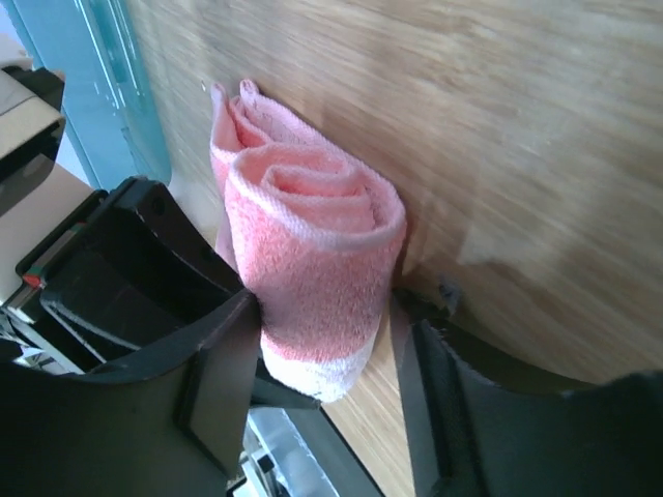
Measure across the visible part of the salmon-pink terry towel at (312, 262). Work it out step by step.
Actual size ≈ 11.0 cm
Edge pixels: (303, 123), (322, 399)
Size in pixels = √((322 - 303)² + (399 - 123)²) = 277 px
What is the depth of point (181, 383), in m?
0.07
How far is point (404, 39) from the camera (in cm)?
10.0
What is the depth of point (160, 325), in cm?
16.4
